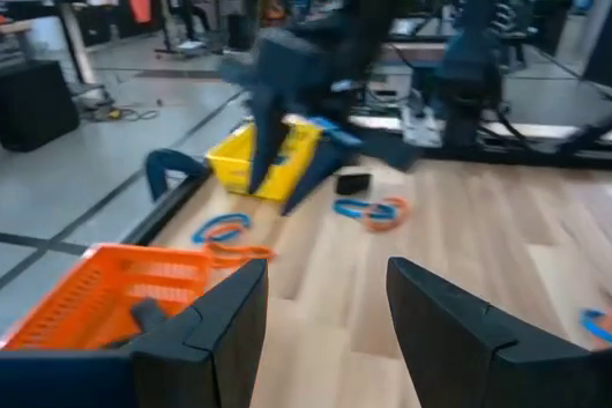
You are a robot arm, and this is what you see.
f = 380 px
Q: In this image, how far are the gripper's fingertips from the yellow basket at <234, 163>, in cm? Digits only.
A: 38.8
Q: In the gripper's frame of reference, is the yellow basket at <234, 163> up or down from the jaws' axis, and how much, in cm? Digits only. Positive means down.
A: 5.1
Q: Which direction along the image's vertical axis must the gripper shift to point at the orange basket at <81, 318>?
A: down
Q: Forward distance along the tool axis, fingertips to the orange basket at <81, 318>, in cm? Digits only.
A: 15.9
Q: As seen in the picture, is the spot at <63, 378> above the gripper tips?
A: no
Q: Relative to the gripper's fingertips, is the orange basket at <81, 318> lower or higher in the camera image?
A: lower
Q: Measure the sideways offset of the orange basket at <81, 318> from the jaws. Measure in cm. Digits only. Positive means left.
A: 18.9
